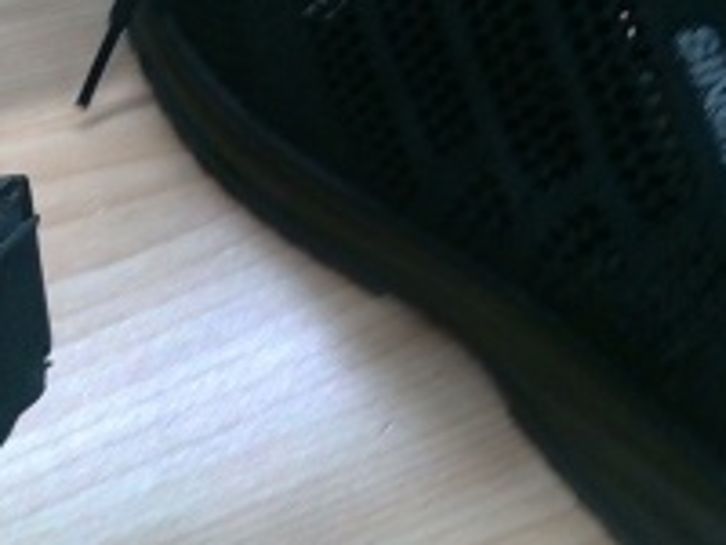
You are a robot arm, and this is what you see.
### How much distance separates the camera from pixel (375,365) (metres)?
around 0.175 metres

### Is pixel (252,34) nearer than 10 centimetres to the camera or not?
nope

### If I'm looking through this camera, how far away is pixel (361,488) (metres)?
around 0.162 metres

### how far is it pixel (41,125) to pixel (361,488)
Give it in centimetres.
around 11.3 centimetres

